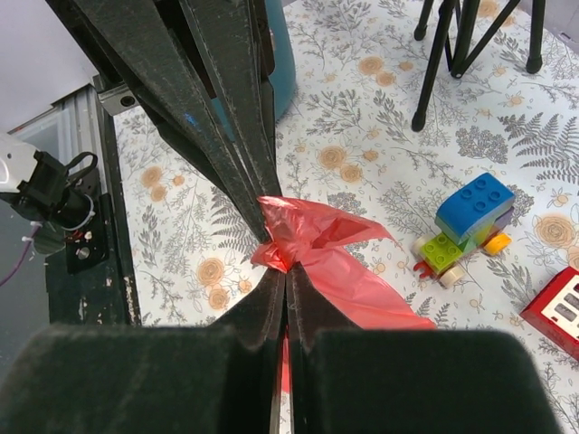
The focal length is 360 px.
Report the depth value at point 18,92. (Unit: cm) 70
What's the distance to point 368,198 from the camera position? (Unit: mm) 478
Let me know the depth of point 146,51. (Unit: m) 0.10
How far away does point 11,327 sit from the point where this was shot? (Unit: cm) 54
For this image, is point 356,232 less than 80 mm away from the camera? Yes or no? no
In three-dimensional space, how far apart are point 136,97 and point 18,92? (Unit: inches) 30
